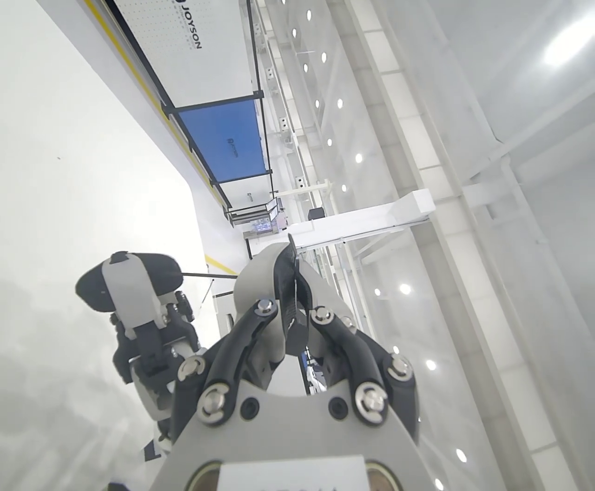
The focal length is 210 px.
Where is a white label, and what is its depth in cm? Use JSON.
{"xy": [329, 473], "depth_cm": 4.8}
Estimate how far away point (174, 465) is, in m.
0.050
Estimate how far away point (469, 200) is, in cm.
245.1
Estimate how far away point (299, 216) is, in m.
5.090
